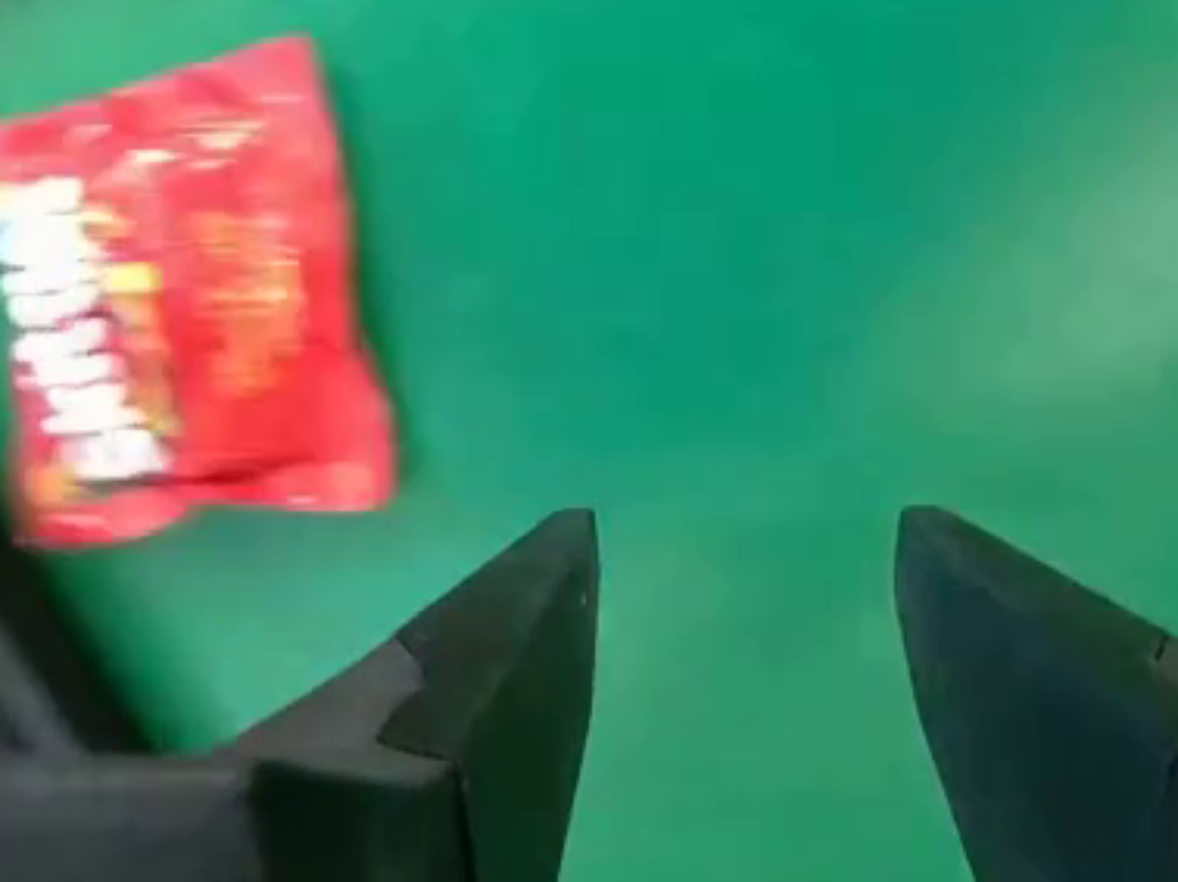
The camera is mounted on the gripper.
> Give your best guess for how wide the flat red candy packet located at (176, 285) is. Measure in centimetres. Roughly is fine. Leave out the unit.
6
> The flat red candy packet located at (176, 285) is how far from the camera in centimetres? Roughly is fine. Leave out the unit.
17
